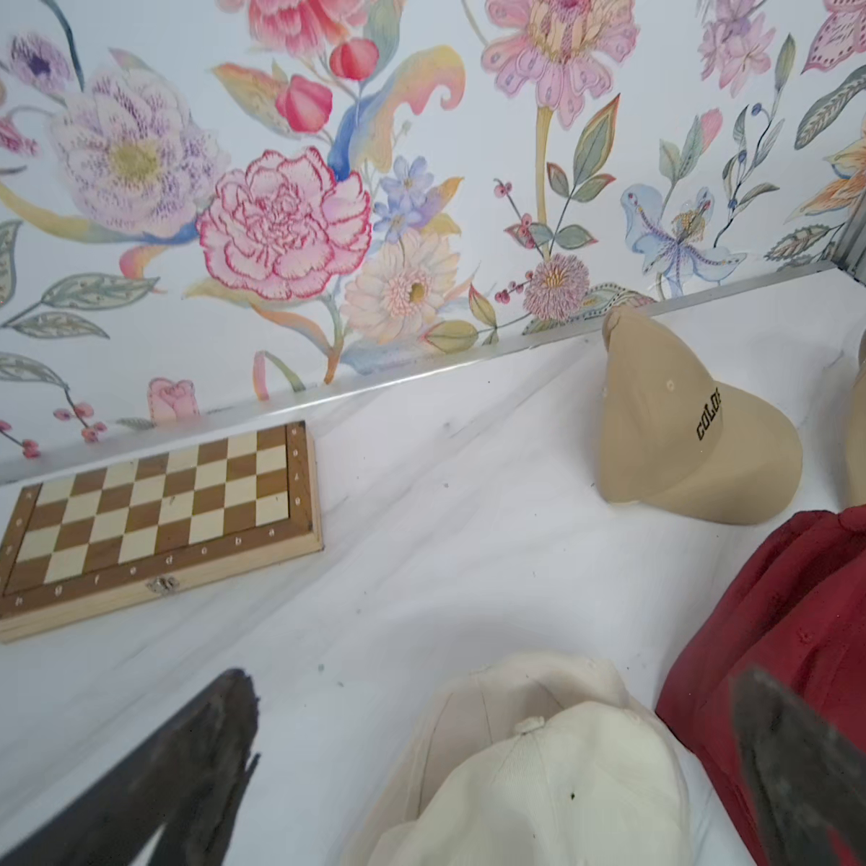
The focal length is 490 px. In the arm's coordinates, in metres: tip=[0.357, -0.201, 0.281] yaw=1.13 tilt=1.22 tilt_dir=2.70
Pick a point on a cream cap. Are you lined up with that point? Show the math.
Cream cap: at (548, 784)
Where the gripper would land, going straight down: (494, 806)
Offset right in the image ~ 0.023 m
Offset up in the image ~ 0.008 m
Image right, in the arm's axes = (cos(yaw), sin(yaw)) = (cos(1.13), sin(1.13)) = (0.427, 0.904)
Image up, in the arm's axes = (-sin(yaw), cos(yaw)) = (-0.904, 0.427)
Move = offset right * image right + offset up * image up = 0.023 * (0.427, 0.904) + 0.008 * (-0.904, 0.427) = (0.003, 0.024) m
Target = tip + move = (0.357, -0.201) + (0.003, 0.024) = (0.360, -0.177) m
Distance to move = sqrt(0.003**2 + 0.024**2) = 0.024 m
Lined up (within 0.02 m)? 0.024 >= 0.02, so no
